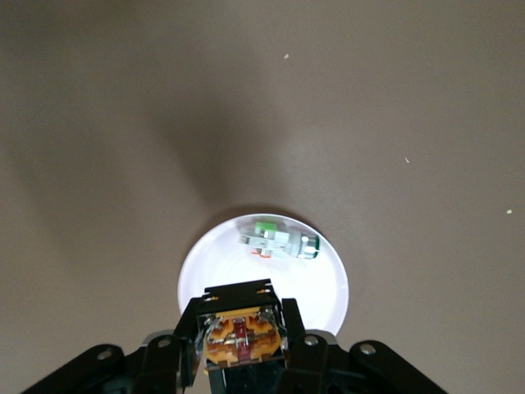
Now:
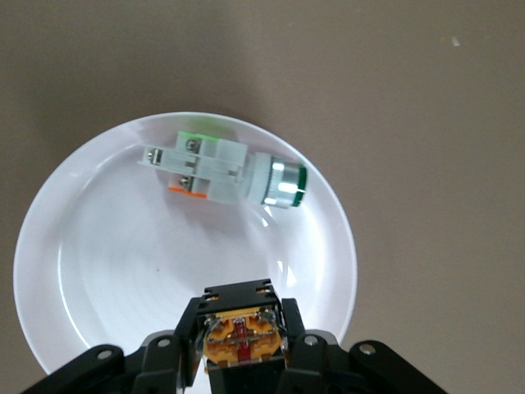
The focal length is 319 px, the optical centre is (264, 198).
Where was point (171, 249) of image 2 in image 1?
[249, 278]
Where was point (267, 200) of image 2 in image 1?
[299, 256]
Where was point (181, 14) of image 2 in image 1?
[255, 158]
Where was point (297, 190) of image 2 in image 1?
[315, 250]
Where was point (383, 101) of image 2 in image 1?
[366, 198]
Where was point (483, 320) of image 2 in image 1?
[429, 322]
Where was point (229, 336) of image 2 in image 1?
moved
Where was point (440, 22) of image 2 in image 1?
[399, 154]
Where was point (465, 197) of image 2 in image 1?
[416, 251]
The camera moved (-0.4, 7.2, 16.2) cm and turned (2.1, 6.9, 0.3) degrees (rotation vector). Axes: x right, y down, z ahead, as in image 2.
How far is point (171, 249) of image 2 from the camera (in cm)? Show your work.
Match in image 1: (249, 278)
Lens distortion: small
With the camera's turn undone = (249, 278) rotated by (-2.1, -6.9, -0.3) degrees = (210, 292)
Disparity in y = 292 − 249 = 43 px
Pixels from centre = 292 − 198 = 94 px
Depth = (focal length × move down − pixels from centre × move ahead) / disparity = (319 × 7.2 − 94 × 16.2) / 43 = (2296.8 − 1522.8) / 43 = 774 / 43 = 18.0 cm
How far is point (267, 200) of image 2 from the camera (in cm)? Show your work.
Match in image 1: (299, 256)
Lens distortion: small
With the camera's turn undone = (299, 256) rotated by (-2.1, -6.9, -0.3) degrees = (261, 268)
Disparity in y = 268 − 200 = 68 px
Pixels from centre = 268 − 198 = 70 px
Depth = (focal length × move down − pixels from centre × move ahead) / disparity = (319 × 7.2 − 70 × 16.2) / 68 = (2296.8 − 1134) / 68 = 1162.8 / 68 = 17.1 cm
